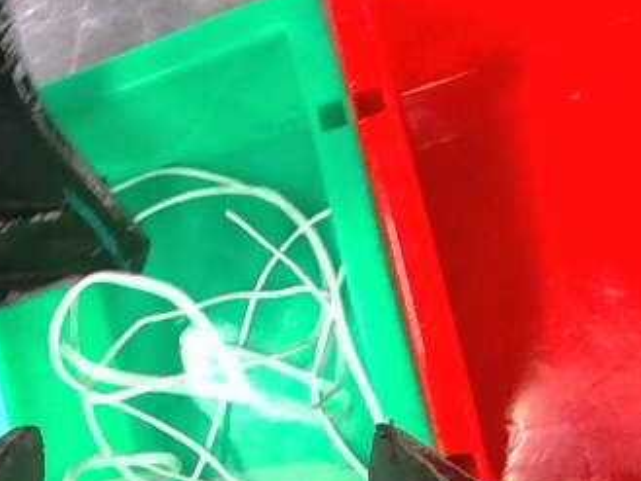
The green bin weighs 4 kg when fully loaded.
Input: Is the red bin at <608, 178> positioned to the left or right of the gripper in this frame?
Output: Right.
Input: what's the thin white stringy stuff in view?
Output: It looks like a loose tangle of white cable or cord.
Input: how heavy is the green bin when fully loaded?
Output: The green bin weighs 4 kg when fully loaded.
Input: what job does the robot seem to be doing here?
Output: picking or sorting cables between bins
Input: depth from camera for the red bin at <608, 178>
Measure in centimetres.
Output: 23.3 cm.
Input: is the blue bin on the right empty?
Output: The bin on the right is red, not blue, and the part in view looks empty.
